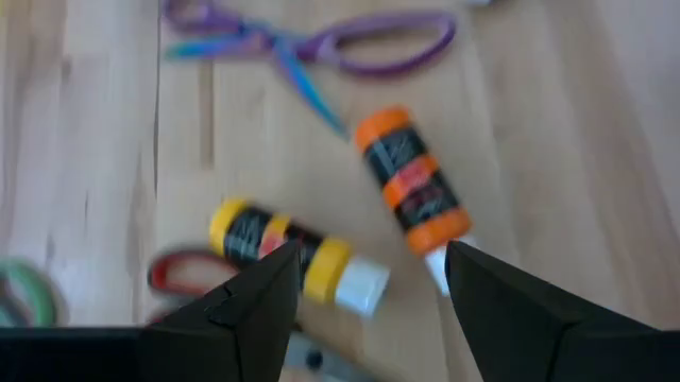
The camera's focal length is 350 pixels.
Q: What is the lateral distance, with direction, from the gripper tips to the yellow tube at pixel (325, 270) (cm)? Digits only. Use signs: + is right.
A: -1.9
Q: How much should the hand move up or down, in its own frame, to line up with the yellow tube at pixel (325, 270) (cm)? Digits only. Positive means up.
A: -3.9
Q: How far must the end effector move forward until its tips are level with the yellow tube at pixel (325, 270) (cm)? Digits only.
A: 5.2
